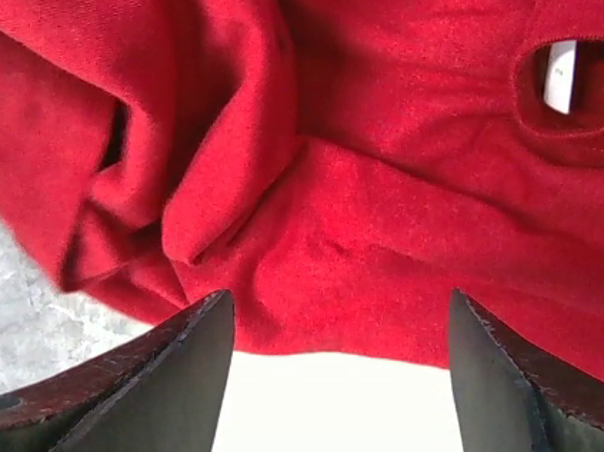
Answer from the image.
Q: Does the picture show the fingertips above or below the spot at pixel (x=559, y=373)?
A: In the picture, the fingertips are above the spot at pixel (x=559, y=373).
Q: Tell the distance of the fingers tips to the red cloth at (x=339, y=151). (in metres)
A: The gap is 0.077 metres.
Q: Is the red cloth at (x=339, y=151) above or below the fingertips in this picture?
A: In the picture, the red cloth at (x=339, y=151) is above the fingertips.
